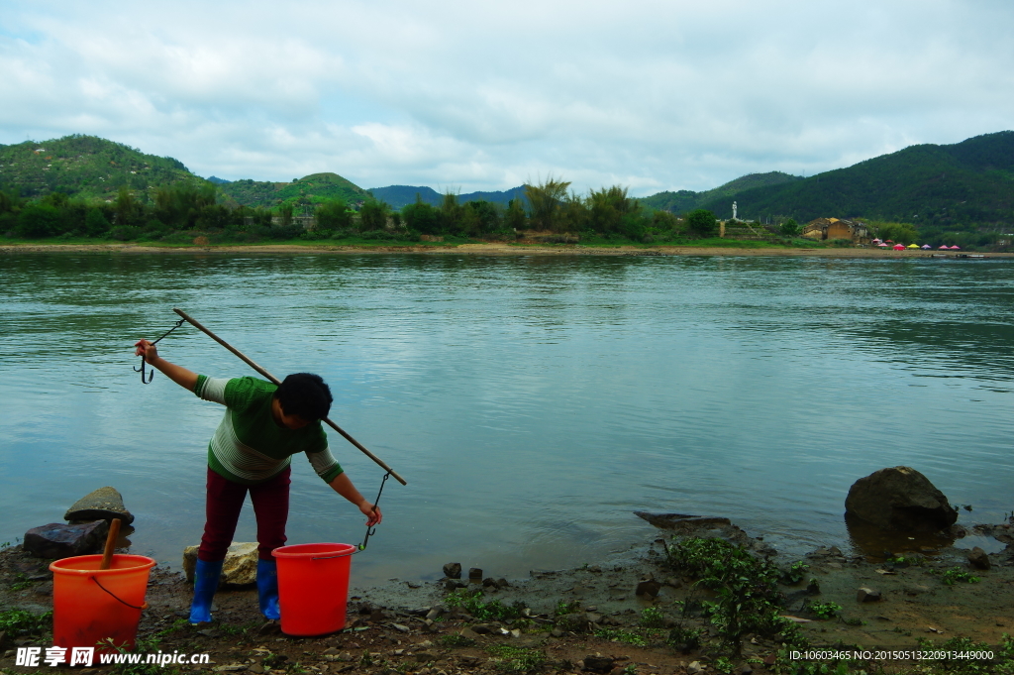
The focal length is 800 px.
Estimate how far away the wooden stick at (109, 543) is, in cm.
412.1
